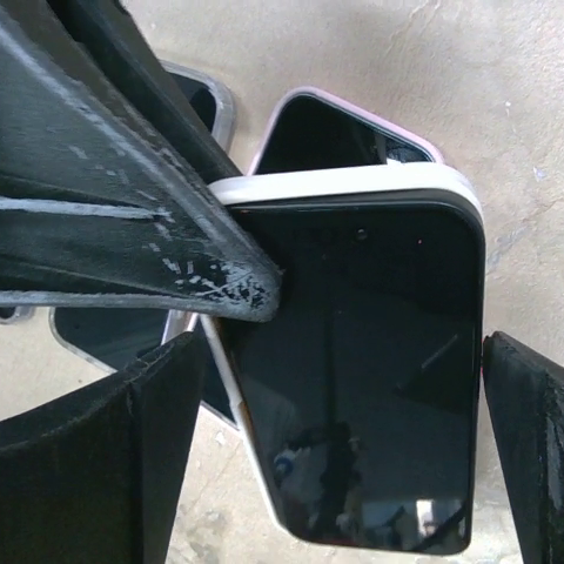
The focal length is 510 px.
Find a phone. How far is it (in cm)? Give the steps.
Pixel: (348, 375)
Opposite edges: (211, 349), (479, 360)
Size in pixels = sqrt((479 - 211)^2 + (360 - 349)^2) = 268 px
Physical size: about 7.5 cm
Depth = focal length * physical size / size in pixels = 510 * 7.5 / 268 = 14.3 cm
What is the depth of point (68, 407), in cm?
9.0
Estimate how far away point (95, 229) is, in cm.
11.4
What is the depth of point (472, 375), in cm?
13.7
